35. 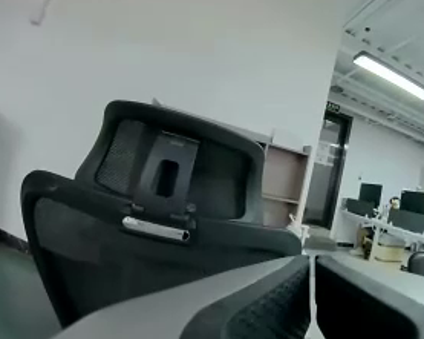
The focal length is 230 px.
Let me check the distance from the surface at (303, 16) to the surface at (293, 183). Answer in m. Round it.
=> 1.2 metres
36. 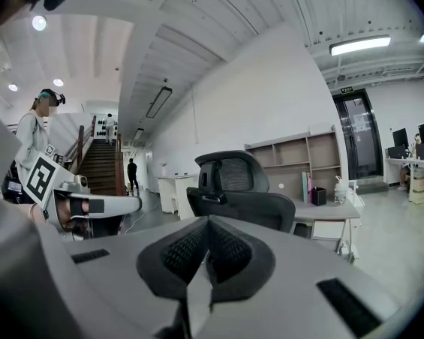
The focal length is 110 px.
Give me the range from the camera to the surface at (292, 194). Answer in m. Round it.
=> 1.0 metres
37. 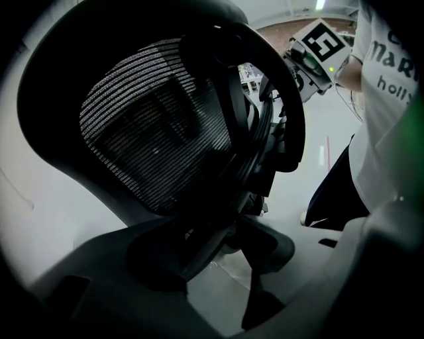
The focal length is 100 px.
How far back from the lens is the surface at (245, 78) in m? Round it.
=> 1.9 metres
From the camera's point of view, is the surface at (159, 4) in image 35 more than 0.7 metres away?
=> Yes
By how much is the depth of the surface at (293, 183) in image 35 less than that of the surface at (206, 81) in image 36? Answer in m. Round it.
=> 0.3 metres
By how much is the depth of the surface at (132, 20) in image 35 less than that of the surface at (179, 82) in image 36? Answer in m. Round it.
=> 0.6 metres
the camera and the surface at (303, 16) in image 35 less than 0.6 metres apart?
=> No
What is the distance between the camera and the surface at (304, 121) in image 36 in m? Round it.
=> 0.9 metres
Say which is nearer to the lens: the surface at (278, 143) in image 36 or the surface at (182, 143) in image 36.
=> The surface at (278, 143) in image 36
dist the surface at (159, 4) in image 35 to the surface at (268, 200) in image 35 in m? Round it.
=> 1.4 metres
